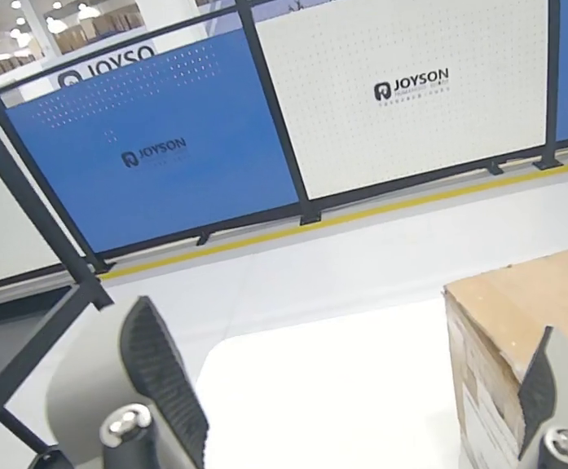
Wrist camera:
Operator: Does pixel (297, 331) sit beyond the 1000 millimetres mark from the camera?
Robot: no
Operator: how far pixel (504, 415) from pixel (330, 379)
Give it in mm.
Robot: roughly 263 millimetres
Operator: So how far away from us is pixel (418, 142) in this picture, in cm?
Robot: roughly 234.5 centimetres
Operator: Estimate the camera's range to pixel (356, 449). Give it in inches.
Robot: roughly 12.7 inches
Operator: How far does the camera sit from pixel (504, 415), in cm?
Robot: roughly 16.5 centimetres
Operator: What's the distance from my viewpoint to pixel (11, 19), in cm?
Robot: roughly 397.4 centimetres
